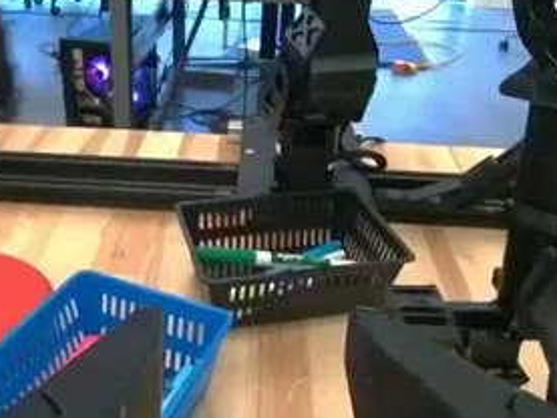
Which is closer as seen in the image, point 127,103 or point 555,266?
point 555,266

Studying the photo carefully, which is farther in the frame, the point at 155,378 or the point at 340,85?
the point at 340,85

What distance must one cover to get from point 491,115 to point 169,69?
1.467m

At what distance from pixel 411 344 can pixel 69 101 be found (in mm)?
2528

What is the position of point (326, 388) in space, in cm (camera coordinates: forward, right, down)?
(42.4, 3.0, 11.6)

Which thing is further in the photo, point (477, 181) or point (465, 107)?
point (465, 107)

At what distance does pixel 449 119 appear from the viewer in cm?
301.2

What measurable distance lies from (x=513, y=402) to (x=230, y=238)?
1.540ft

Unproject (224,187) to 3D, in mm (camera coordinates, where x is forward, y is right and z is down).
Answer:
(629, -54, -20)

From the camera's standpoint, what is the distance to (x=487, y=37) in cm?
417.1

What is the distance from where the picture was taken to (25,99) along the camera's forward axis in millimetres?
2913

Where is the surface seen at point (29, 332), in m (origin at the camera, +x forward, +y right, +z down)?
(0.369, -0.148, 0.073)

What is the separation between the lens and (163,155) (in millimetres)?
704

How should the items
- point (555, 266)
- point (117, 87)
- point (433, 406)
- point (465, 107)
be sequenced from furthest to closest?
point (465, 107), point (117, 87), point (555, 266), point (433, 406)

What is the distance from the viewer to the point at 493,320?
35.2 cm

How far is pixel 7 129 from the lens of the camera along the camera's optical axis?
2.436ft

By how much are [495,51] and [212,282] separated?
3.909 meters

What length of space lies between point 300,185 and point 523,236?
299mm

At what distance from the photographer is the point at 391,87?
3.340 metres

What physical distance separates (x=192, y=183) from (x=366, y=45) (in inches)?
8.44

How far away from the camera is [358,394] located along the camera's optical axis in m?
0.100

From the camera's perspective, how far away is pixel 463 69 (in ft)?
12.008

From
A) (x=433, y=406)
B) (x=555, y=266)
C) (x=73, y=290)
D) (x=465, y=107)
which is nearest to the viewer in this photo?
(x=433, y=406)
